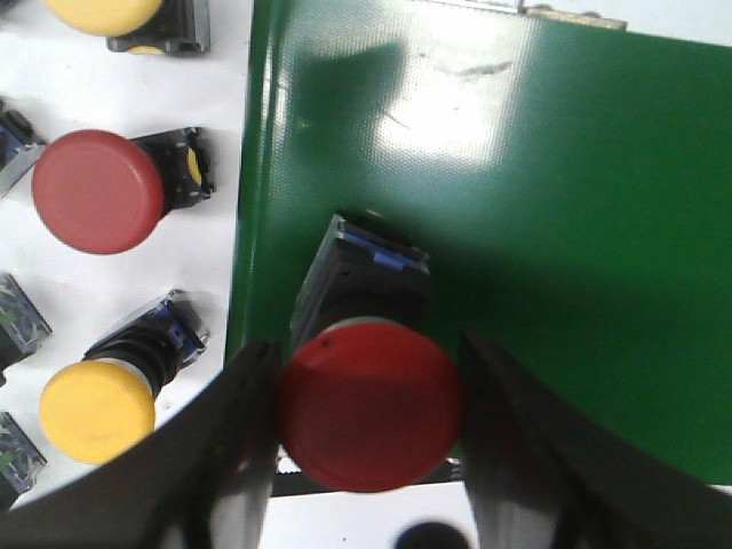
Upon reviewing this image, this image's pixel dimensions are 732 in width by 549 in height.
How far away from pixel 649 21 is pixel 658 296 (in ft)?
0.398

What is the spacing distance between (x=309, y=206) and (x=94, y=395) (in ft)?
0.318

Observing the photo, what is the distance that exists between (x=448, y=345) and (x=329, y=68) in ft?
0.325

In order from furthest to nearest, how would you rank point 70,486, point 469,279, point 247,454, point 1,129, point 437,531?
point 437,531 → point 1,129 → point 469,279 → point 247,454 → point 70,486

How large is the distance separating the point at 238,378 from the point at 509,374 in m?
0.049

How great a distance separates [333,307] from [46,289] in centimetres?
17.6

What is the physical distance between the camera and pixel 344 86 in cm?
17.0

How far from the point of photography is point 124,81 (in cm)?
23.4

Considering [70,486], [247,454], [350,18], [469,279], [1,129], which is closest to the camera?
[70,486]

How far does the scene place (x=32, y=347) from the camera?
0.804ft

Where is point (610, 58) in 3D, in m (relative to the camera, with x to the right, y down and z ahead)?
(0.073, -0.057, 0.171)

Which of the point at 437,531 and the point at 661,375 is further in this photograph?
the point at 437,531

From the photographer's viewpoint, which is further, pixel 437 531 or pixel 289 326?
pixel 437 531

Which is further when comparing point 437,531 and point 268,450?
point 437,531

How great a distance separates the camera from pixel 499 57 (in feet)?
0.557

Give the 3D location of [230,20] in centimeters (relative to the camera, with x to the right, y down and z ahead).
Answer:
(-5.6, -9.3, 23.0)

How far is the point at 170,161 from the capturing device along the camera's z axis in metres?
0.204

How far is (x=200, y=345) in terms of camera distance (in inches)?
9.87

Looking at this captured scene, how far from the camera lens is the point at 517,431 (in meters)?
0.088

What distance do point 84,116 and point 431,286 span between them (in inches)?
6.81

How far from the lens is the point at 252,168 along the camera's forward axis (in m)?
0.178

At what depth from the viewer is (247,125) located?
0.577 ft

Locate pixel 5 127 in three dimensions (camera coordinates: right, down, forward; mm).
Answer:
(-139, -47, 218)
